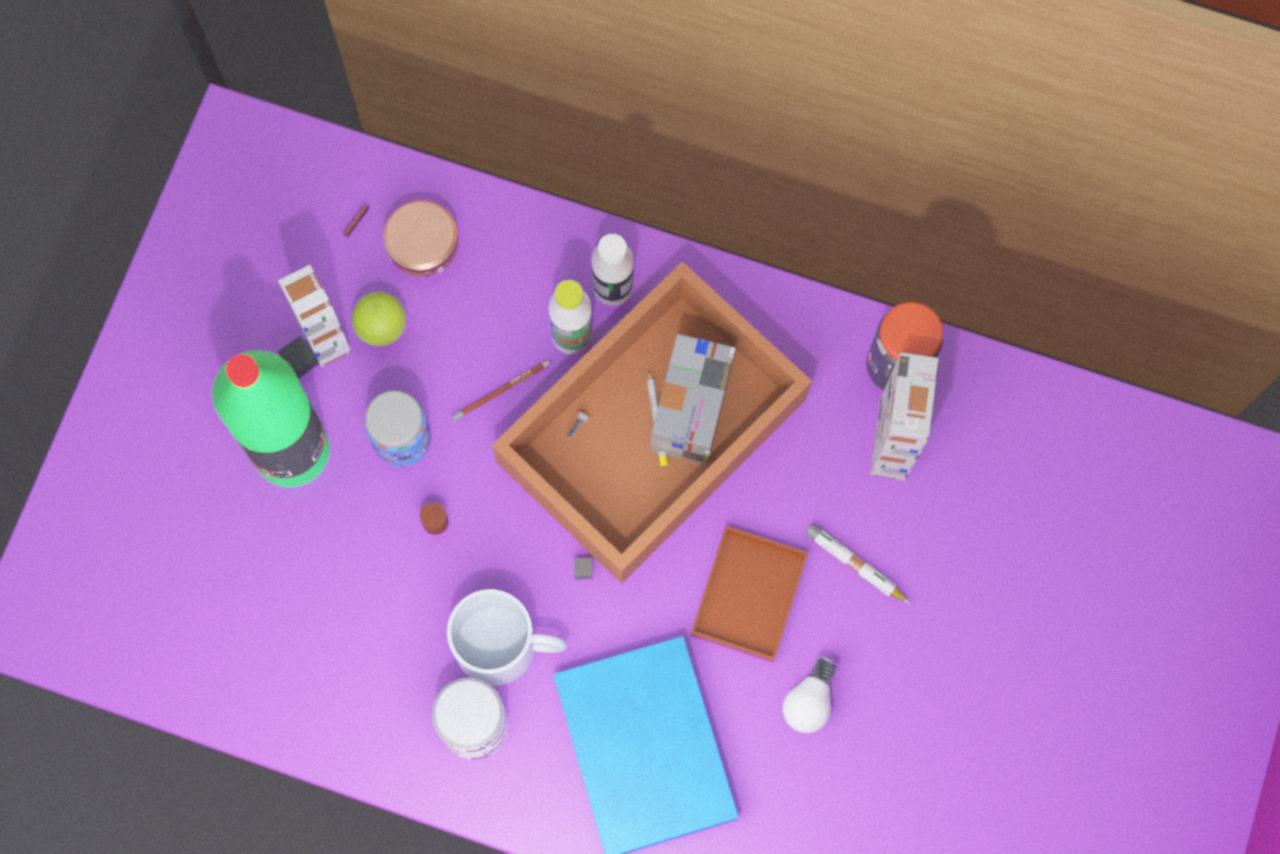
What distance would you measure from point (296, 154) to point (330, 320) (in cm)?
28.6

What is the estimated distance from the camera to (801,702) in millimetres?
2175

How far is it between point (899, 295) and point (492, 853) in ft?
3.382

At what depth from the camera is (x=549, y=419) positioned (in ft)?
7.491

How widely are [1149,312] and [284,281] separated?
1.285 m

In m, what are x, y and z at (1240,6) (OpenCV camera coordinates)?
(0.961, -0.673, 3.246)

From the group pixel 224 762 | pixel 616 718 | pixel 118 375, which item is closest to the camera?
pixel 616 718

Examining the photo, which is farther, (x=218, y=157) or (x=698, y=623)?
(x=218, y=157)

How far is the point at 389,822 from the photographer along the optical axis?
115.04 inches

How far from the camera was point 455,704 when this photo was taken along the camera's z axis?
2.111 meters

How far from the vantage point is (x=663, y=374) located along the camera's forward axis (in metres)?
2.320

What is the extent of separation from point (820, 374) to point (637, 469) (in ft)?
0.782

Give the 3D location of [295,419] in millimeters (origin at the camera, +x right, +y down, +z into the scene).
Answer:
(-355, -8, 2092)

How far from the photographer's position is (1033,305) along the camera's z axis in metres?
2.952

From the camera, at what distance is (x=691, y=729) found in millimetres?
2176

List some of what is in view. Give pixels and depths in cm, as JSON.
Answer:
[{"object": "can", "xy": [421, 238], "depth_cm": 232.7}, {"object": "marker", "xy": [854, 562], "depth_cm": 225.1}]

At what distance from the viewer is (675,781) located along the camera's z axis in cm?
216.1

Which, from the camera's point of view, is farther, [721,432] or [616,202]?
[616,202]
